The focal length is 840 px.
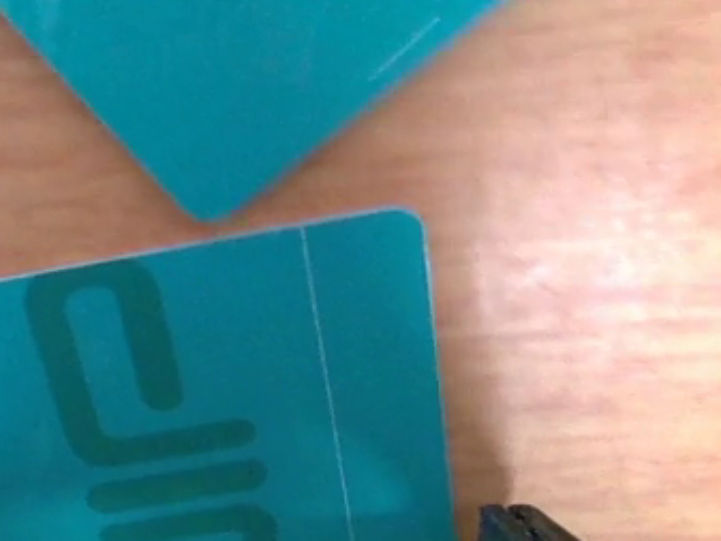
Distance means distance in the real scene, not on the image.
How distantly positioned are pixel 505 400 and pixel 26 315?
0.164 ft

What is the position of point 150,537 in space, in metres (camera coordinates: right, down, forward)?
(-0.023, 0.030, 0.091)

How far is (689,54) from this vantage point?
0.258ft

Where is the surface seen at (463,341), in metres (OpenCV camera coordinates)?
(0.010, 0.007, 0.088)

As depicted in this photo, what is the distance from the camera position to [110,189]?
0.075 m

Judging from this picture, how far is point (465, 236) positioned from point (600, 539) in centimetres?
4.3

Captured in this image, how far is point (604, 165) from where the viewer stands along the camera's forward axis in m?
0.082

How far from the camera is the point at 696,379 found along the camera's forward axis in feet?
0.309

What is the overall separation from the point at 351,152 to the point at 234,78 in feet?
0.043

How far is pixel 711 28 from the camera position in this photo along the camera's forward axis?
7.8 cm

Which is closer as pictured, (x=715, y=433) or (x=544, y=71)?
(x=544, y=71)

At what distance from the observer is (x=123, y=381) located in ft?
0.270

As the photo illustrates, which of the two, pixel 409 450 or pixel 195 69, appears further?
pixel 409 450

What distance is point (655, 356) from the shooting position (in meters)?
0.092

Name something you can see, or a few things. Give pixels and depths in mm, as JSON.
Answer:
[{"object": "single teal card", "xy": [191, 477], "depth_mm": 89}]

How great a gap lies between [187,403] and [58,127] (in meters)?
0.031

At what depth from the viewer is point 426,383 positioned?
0.089 m
